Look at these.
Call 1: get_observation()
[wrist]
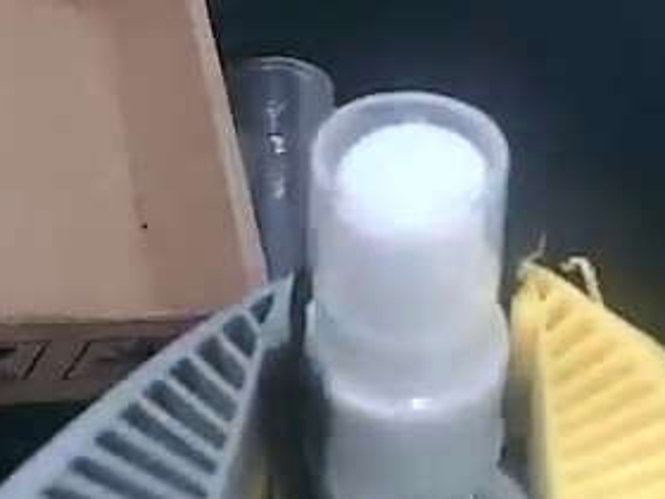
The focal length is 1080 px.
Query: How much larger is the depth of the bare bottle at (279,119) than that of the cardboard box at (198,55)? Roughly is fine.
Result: ~58 mm
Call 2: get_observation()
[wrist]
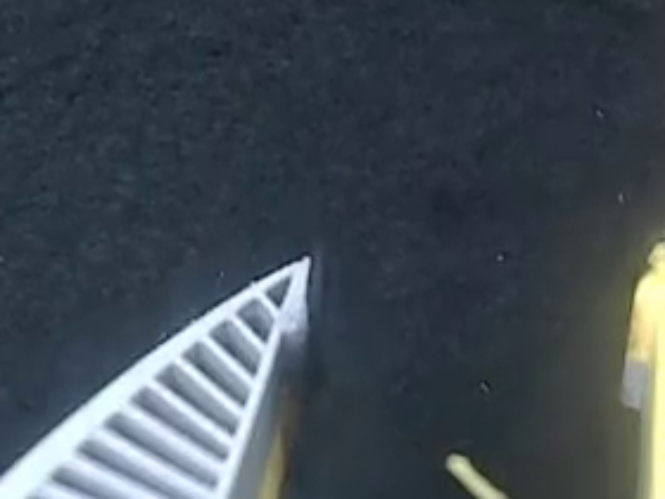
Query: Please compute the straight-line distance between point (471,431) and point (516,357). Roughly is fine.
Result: ~16 mm
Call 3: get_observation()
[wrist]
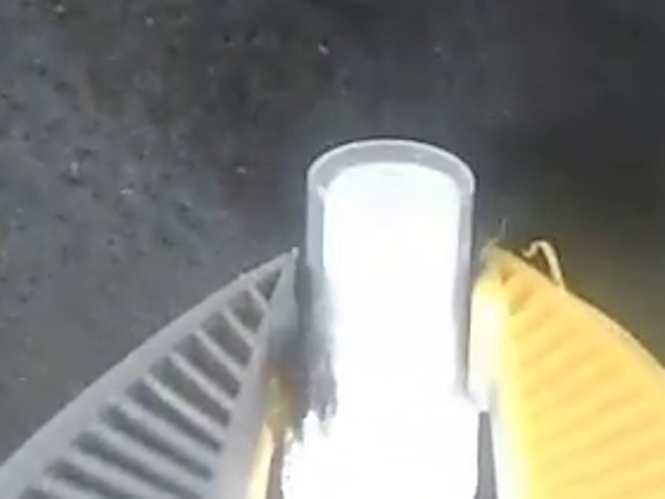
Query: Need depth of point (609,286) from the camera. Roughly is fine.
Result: ~139 mm
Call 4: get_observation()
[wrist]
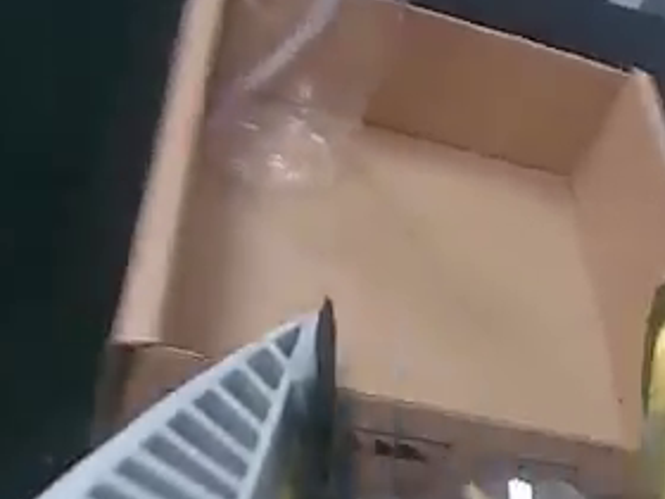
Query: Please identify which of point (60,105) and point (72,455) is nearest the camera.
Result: point (72,455)
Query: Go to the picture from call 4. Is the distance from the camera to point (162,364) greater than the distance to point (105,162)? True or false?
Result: false
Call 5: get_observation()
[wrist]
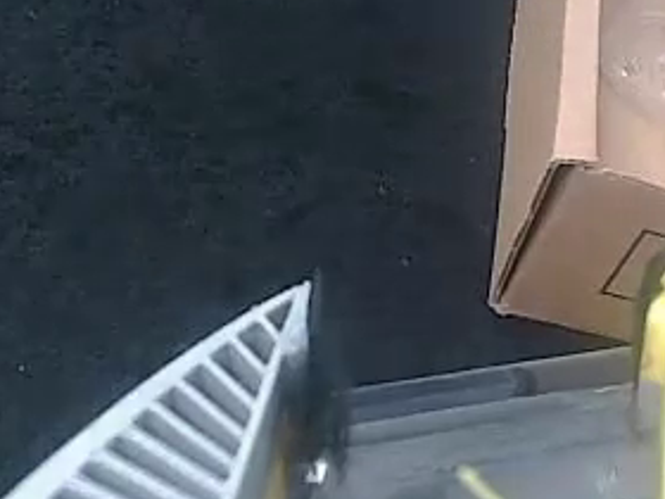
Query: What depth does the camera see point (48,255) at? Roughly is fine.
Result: ~222 mm
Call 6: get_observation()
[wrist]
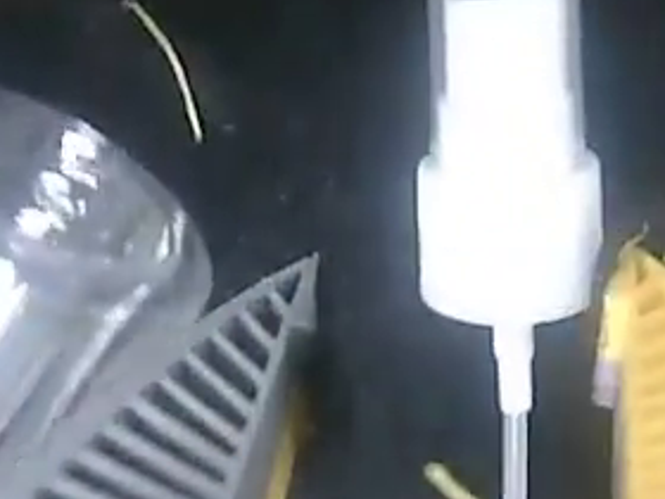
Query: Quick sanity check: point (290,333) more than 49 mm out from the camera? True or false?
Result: true
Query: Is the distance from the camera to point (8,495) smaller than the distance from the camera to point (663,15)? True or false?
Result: true
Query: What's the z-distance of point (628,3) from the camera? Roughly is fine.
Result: ~136 mm
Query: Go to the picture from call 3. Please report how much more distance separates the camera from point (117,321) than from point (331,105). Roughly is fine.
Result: ~24 mm
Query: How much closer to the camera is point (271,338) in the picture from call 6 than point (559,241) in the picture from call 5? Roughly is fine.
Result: 84 mm
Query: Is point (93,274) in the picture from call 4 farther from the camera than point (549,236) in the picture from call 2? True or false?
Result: true
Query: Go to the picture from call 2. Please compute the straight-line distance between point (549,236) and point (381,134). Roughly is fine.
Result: ~38 mm
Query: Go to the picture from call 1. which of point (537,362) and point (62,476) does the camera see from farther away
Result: point (537,362)
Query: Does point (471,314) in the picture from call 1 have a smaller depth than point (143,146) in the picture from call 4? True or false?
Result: true
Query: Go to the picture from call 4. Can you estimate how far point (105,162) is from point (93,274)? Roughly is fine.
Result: ~43 mm
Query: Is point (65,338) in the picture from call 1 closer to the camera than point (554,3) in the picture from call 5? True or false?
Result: false
